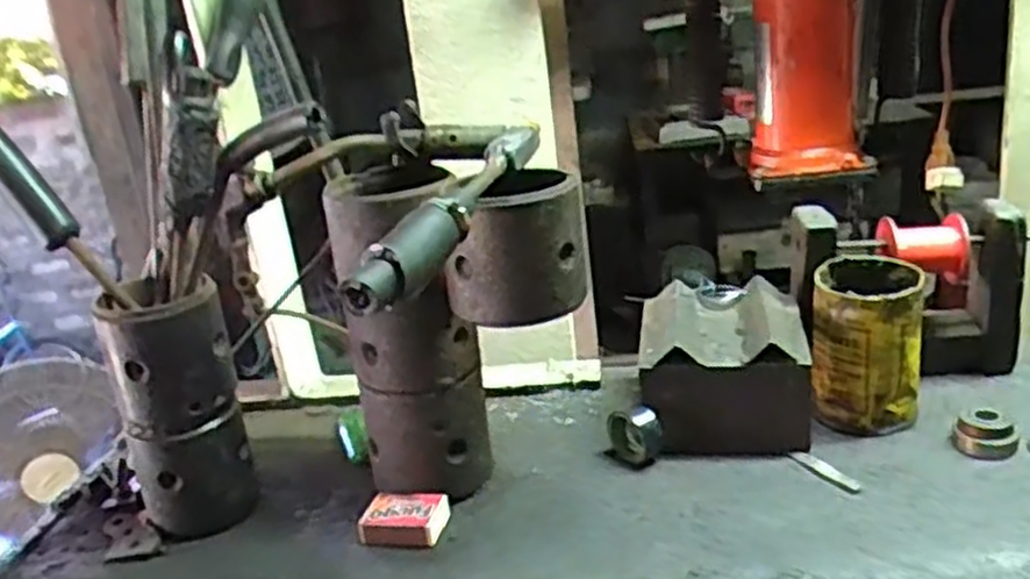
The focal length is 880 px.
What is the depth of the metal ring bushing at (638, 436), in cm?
65.1
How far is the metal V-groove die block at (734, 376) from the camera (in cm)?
67.0
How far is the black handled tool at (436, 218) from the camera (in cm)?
49.0
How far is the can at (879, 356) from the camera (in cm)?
65.3
